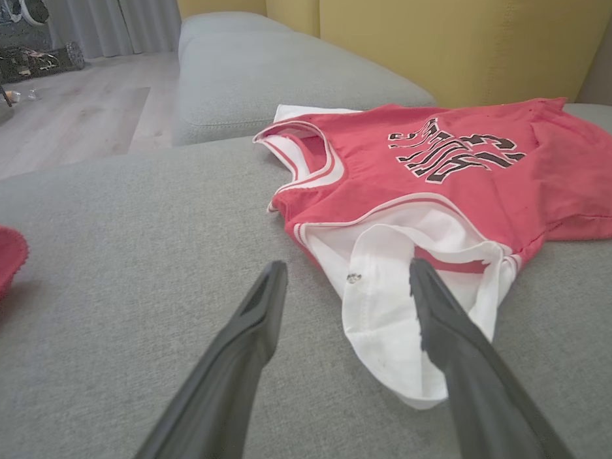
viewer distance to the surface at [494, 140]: 0.34 m
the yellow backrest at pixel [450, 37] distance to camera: 0.67 m
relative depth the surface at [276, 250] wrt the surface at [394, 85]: -0.48 m
